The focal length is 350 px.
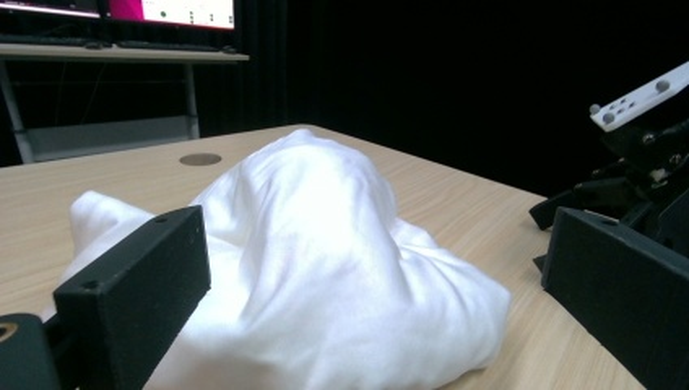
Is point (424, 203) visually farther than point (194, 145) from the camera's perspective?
No

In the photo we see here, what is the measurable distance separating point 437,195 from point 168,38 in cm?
201.2

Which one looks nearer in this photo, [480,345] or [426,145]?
[480,345]

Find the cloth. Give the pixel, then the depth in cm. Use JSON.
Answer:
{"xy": [325, 268], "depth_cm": 15.1}

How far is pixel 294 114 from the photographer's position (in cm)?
173.6

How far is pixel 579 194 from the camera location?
1.022 feet

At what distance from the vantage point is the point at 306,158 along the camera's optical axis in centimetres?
21.3

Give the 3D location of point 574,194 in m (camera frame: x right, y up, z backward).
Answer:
(0.208, 0.001, -0.316)

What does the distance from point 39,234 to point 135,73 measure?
196.5cm

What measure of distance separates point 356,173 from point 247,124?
2.560 metres

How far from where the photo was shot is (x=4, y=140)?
1714 millimetres

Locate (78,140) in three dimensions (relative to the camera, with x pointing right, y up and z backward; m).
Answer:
(-1.292, 0.266, -1.700)

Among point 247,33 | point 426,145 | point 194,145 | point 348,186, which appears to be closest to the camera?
point 348,186

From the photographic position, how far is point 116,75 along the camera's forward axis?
1.823 meters

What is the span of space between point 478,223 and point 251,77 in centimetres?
246.9

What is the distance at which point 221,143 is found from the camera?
0.505 metres

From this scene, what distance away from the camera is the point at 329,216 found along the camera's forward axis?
0.170m

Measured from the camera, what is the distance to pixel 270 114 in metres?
2.728
